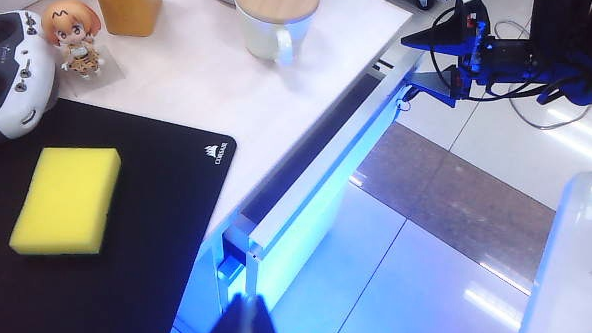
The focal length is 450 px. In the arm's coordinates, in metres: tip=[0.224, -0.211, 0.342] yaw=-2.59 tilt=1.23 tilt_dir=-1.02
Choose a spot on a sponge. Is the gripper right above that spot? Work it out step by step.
Sponge: at (67, 199)
Going straight down, the gripper lands: below the picture
Error right in the picture ~ -0.191 m
Error up in the picture ~ 0.180 m
Picture right, in the arm's axes = (cos(yaw), sin(yaw)) = (cos(-2.59), sin(-2.59)) = (-0.852, -0.524)
Picture up, in the arm's axes = (-sin(yaw), cos(yaw)) = (0.524, -0.852)
Move = error right * picture right + error up * picture up = -0.191 * (-0.852, -0.524) + 0.180 * (0.524, -0.852) = (0.257, -0.053) m
New position = tip + move = (0.224, -0.211) + (0.257, -0.053) = (0.481, -0.264) m
Distance to move = sqrt(0.257**2 + (-0.053)**2) = 0.262 m
Lined up (within 0.02 m)? 0.262 >= 0.02, so no
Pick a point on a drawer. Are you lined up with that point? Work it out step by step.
Drawer: at (309, 199)
Going straight down, the gripper lands: below the picture
Error right in the picture ~ 0.032 m
Error up in the picture ~ 0.231 m
Picture right, in the arm's axes = (cos(yaw), sin(yaw)) = (cos(-2.59), sin(-2.59)) = (-0.852, -0.524)
Picture up, in the arm's axes = (-sin(yaw), cos(yaw)) = (0.524, -0.852)
Move = error right * picture right + error up * picture up = 0.032 * (-0.852, -0.524) + 0.231 * (0.524, -0.852) = (0.094, -0.214) m
New position = tip + move = (0.224, -0.211) + (0.094, -0.214) = (0.318, -0.425) m
Distance to move = sqrt(0.094**2 + (-0.214)**2) = 0.234 m
Lined up (within 0.02 m)? 0.234 >= 0.02, so no
